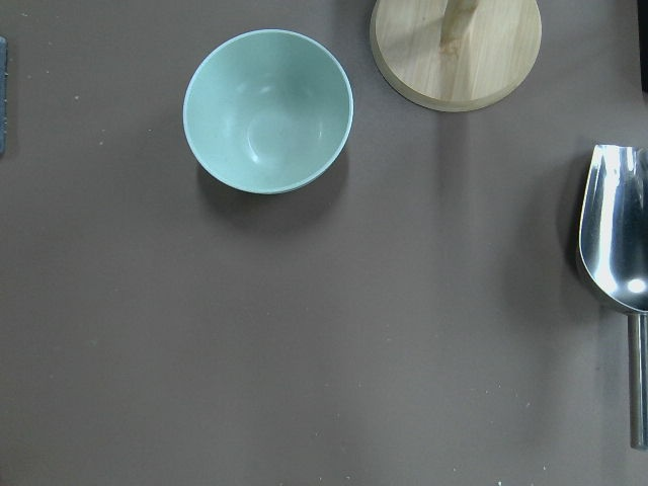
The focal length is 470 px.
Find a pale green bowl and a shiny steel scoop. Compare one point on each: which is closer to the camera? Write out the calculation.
Pale green bowl: at (268, 111), depth ≈ 41.5 cm
Shiny steel scoop: at (613, 235), depth ≈ 36.6 cm
Compare the depths: 36.6 < 41.5
Answer: shiny steel scoop
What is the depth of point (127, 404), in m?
0.40
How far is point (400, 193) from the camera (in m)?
0.41
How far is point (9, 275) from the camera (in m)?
0.42
